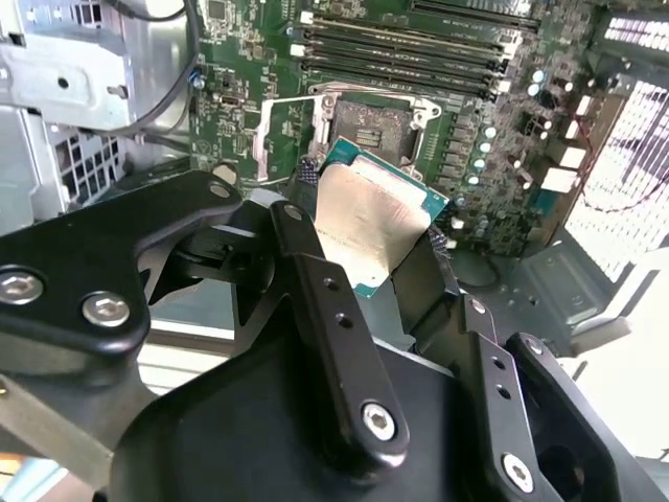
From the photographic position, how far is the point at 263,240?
0.104 m

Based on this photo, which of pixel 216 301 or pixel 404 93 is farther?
pixel 404 93

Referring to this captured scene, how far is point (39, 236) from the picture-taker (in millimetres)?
69

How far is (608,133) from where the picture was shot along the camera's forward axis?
288 millimetres

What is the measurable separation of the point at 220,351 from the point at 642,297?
254 mm

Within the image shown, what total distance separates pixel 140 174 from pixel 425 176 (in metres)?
0.246

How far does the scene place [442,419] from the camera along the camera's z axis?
0.078m

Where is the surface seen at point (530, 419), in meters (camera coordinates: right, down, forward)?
(0.048, 0.041, 0.100)

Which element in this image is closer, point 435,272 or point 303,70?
point 435,272

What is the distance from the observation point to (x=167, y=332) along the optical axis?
0.809 ft

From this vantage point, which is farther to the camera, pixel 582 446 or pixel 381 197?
pixel 381 197

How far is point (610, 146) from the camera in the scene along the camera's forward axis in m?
0.285

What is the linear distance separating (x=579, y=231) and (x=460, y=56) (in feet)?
0.512

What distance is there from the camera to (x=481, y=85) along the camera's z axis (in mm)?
305

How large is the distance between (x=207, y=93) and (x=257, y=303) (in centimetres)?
26.5

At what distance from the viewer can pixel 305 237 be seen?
0.102 m

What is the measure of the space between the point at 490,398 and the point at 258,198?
78 millimetres

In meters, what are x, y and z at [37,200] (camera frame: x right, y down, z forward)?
(-0.202, -0.033, 0.280)

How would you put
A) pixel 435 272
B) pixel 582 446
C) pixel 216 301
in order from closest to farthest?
1. pixel 582 446
2. pixel 435 272
3. pixel 216 301

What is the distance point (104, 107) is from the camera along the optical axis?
9.62 inches

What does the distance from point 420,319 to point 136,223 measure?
0.284 ft

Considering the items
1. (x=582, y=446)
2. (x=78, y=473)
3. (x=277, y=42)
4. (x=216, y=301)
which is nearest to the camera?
(x=78, y=473)

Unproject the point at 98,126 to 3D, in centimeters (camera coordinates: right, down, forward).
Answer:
(-14.2, -7.5, 25.0)
